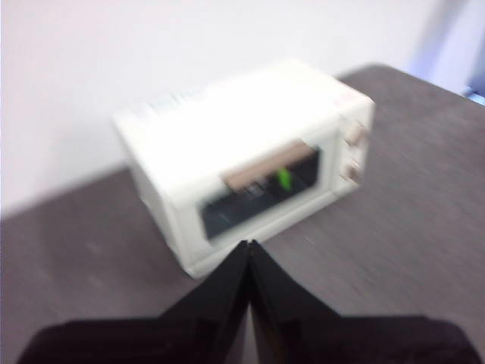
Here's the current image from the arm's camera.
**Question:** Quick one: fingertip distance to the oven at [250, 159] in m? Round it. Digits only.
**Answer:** 0.35

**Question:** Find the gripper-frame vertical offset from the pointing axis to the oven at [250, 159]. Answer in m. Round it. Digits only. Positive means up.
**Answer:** -0.06

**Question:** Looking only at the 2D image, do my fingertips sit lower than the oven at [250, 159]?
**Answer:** yes

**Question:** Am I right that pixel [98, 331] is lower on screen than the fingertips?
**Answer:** yes

